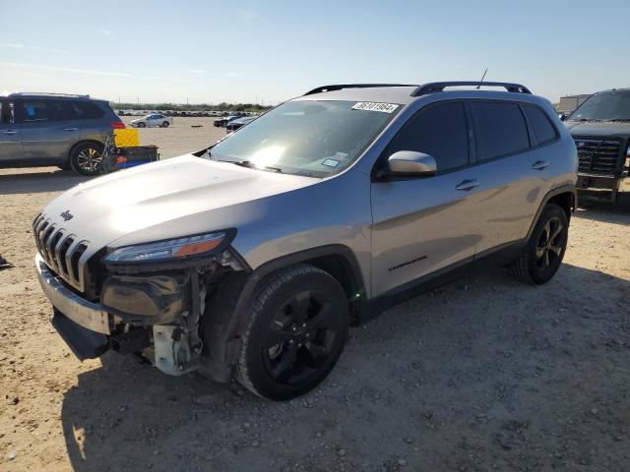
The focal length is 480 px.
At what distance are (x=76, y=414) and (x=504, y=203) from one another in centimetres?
342

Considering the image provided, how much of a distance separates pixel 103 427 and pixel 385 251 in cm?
191

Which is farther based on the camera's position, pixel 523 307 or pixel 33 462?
pixel 523 307

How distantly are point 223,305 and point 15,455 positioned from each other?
4.24ft

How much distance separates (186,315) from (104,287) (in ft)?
1.32

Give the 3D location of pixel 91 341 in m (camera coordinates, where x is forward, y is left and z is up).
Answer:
(2.52, 1.16, -0.55)

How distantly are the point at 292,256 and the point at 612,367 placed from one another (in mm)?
2447

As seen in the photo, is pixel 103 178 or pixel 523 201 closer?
pixel 103 178

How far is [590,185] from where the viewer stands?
7.97 m

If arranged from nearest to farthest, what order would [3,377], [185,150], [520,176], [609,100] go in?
[3,377] < [520,176] < [609,100] < [185,150]

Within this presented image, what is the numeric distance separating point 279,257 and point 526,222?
9.02 ft

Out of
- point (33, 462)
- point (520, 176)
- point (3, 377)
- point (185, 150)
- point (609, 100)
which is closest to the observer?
point (33, 462)

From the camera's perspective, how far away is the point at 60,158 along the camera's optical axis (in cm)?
1080

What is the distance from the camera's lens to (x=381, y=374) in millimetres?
3215

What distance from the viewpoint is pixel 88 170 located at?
443 inches

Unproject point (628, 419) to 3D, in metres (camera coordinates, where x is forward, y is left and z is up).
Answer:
(2.80, -1.82, -1.06)

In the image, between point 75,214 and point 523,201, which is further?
point 523,201

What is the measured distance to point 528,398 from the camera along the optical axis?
2990 millimetres

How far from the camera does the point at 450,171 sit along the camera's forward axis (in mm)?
3500

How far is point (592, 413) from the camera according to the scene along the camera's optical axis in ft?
9.36

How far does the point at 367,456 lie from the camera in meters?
2.48

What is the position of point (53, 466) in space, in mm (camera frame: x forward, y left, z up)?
(2379, 1284, -1134)

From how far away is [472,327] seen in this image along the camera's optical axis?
389 cm
